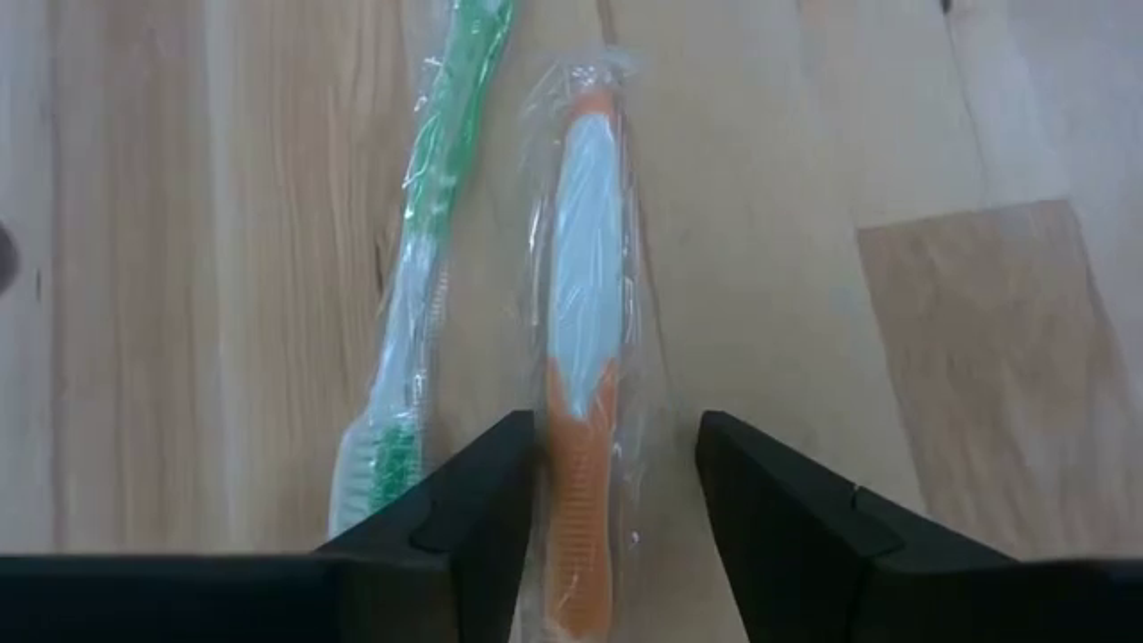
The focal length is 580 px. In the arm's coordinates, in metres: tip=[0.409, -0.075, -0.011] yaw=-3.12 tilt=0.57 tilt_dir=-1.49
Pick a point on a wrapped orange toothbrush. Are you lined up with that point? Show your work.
Wrapped orange toothbrush: pixel (581, 340)
Going straight down, the gripper lands at: (628, 427)
Error right in the picture ~ -0.009 m
Error up in the picture ~ 0.016 m
Picture right, in the arm's axes = (cos(yaw), sin(yaw)) = (cos(-3.12), sin(-3.12)) = (-1.000, -0.022)
Picture up, in the arm's axes = (-sin(yaw), cos(yaw)) = (0.022, -1.000)
Move = error right * picture right + error up * picture up = -0.009 * (-1.000, -0.022) + 0.016 * (0.022, -1.000) = (0.009, -0.016) m
New position = tip + move = (0.409, -0.075) + (0.009, -0.016) = (0.418, -0.091) m
Distance to move = sqrt(0.009**2 + (-0.016)**2) = 0.018 m
Lined up (within 0.02 m)? 0.018 < 0.02, so yes
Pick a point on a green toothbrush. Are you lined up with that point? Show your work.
Green toothbrush: pixel (425, 284)
Going straight down, the gripper lands at: (628, 427)
Error right in the picture ~ -0.039 m
Error up in the picture ~ 0.028 m
Picture right, in the arm's axes = (cos(yaw), sin(yaw)) = (cos(-3.12), sin(-3.12)) = (-1.000, -0.022)
Picture up, in the arm's axes = (-sin(yaw), cos(yaw)) = (0.022, -1.000)
Move = error right * picture right + error up * picture up = -0.039 * (-1.000, -0.022) + 0.028 * (0.022, -1.000) = (0.040, -0.027) m
New position = tip + move = (0.409, -0.075) + (0.040, -0.027) = (0.449, -0.102) m
Distance to move = sqrt(0.040**2 + (-0.027)**2) = 0.048 m
Lined up (within 0.02 m)? 0.048 >= 0.02, so no
